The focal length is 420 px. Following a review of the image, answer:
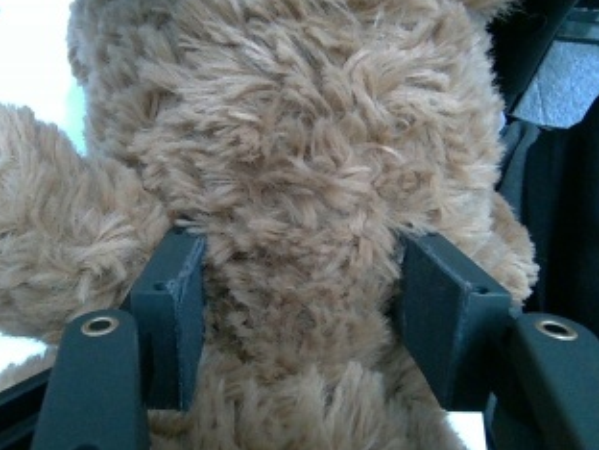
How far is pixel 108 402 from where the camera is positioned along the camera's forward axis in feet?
0.160

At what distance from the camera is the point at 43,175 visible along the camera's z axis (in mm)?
92

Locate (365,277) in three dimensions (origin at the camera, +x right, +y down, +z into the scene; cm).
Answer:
(1.5, 1.2, 9.6)

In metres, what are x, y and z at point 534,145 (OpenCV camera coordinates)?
(0.189, -0.065, 0.353)

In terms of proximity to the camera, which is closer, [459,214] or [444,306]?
[444,306]

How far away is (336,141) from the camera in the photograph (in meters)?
0.092

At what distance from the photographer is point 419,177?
9.8cm

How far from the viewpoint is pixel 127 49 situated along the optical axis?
0.105m

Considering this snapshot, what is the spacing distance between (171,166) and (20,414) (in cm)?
5.6

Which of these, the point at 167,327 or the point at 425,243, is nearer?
the point at 167,327

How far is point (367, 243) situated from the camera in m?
0.095

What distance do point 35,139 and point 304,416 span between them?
9.3 centimetres

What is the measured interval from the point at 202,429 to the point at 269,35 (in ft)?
0.283

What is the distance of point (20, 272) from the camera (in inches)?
3.38

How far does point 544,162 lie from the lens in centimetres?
33.2

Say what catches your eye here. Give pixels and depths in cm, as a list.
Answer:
- bear (308, 187): 9.2 cm

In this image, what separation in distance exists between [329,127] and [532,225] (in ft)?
0.853
